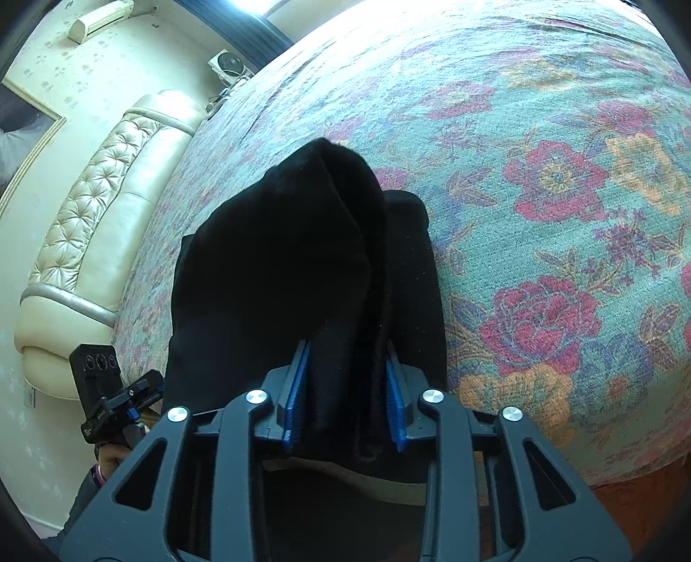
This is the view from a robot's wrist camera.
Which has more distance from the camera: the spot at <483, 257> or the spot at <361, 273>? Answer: the spot at <483, 257>
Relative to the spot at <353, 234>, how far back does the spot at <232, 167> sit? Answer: 0.372 m
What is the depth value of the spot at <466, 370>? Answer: 0.126 m
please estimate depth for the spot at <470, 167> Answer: 0.168 m
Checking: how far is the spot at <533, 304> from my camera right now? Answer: 0.116 m
